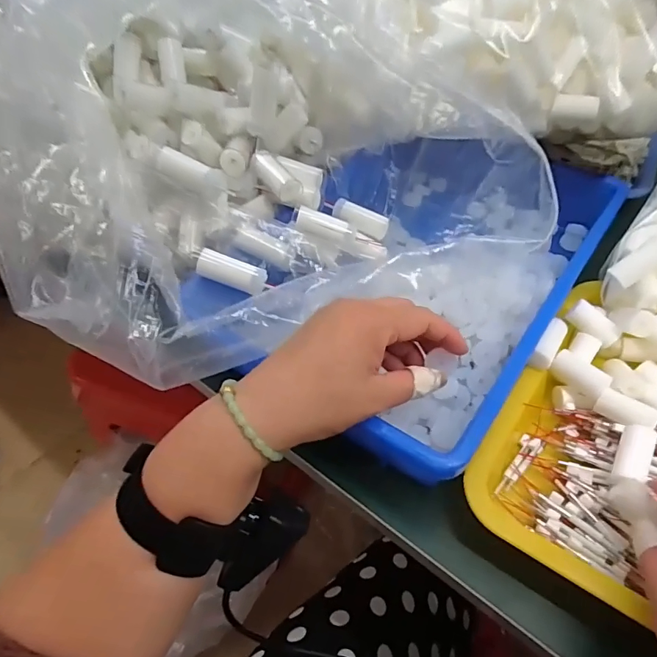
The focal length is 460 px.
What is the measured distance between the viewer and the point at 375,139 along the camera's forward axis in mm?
426

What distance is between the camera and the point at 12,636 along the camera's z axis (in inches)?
9.32

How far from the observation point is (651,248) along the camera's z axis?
1.105 ft

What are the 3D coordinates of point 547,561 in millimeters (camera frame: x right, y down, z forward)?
(130, 139, 246)

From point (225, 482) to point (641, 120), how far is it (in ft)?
1.557

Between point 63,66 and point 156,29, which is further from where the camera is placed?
point 156,29

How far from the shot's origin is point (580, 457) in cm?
29.8

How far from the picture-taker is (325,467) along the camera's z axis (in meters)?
0.308

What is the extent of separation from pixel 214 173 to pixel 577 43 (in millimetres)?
322

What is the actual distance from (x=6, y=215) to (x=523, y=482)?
370 mm

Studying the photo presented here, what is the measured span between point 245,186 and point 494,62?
0.234 m

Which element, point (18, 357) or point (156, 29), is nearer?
point (156, 29)

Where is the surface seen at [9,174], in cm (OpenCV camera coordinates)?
(-18.9, -8.8, 30.9)

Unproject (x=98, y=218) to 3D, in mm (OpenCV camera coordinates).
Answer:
(-153, -70, 338)

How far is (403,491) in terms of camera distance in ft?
1.029

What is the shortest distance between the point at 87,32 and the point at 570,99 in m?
0.382

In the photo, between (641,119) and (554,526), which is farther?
(641,119)

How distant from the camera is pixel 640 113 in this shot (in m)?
0.423

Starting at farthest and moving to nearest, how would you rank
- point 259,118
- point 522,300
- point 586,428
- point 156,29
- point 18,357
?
point 18,357 → point 156,29 → point 259,118 → point 522,300 → point 586,428

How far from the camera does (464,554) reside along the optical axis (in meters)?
0.286

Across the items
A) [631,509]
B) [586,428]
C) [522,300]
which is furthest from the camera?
[522,300]

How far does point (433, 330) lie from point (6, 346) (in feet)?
4.831

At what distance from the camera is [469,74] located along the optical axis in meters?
0.420
